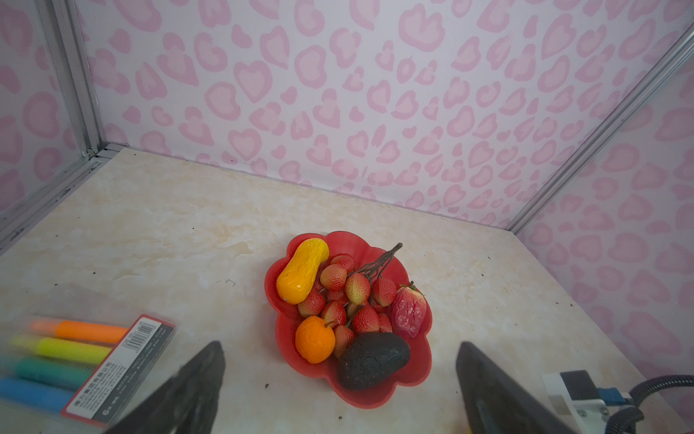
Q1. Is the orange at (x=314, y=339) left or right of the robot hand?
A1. The answer is left.

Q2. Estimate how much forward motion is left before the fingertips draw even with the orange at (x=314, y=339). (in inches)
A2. Close to 5.4 inches.

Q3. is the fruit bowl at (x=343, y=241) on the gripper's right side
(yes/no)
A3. yes

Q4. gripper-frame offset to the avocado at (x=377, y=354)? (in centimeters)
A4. In the end effector's own frame, reaching the avocado at (x=377, y=354) takes a move of 4.8 centimeters to the right, 17.4 centimeters down and 12.4 centimeters forward.

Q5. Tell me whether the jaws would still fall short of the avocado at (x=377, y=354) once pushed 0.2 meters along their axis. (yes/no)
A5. no

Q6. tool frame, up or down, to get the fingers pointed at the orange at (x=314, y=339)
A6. In the tool frame, pointing straight at the orange at (x=314, y=339) requires the gripper to move down.

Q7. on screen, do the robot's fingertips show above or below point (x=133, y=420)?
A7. The robot's fingertips appear above point (x=133, y=420) in the photo.

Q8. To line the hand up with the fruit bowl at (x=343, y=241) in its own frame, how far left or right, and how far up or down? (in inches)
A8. It's 0.6 inches to the right and 5.9 inches down.

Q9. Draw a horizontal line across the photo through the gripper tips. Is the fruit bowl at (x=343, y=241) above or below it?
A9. The fruit bowl at (x=343, y=241) appears above the gripper tips in the photo.

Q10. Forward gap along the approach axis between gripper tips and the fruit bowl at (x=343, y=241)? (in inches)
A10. 12.5 inches in the pointing direction.

